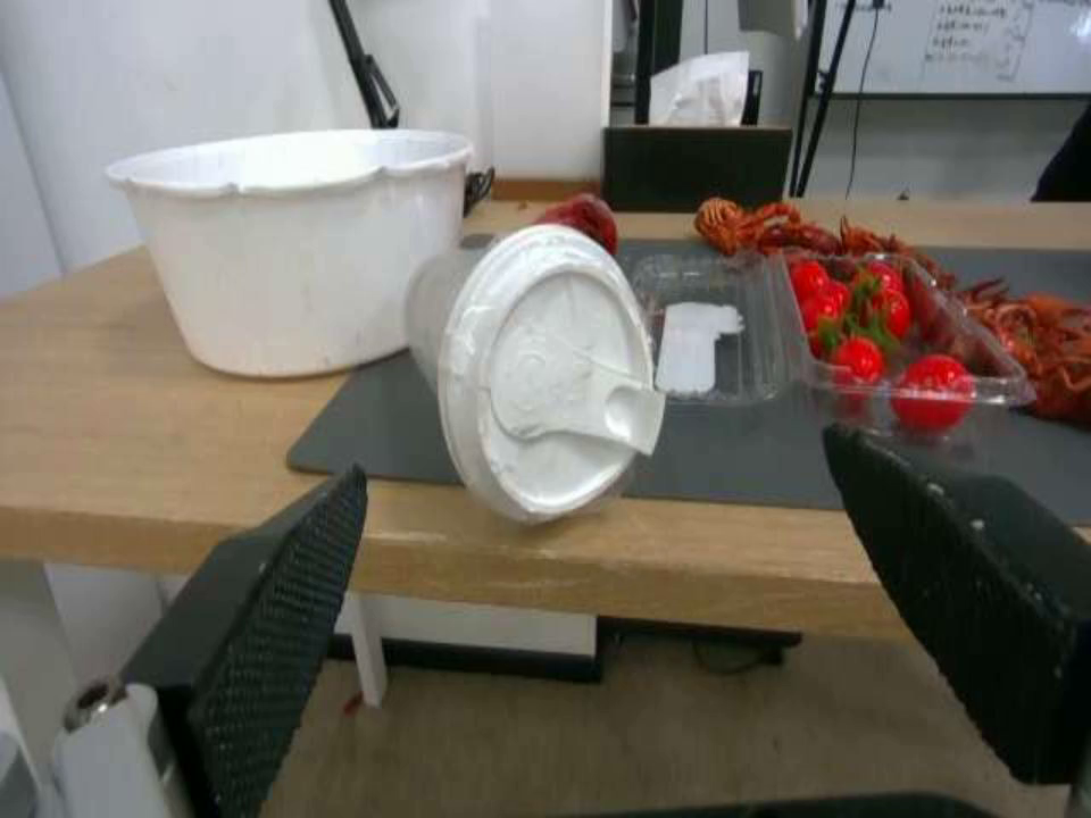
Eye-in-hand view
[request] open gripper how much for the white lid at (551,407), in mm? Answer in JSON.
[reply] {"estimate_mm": 82}
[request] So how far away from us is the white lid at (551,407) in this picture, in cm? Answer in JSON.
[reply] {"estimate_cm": 21}
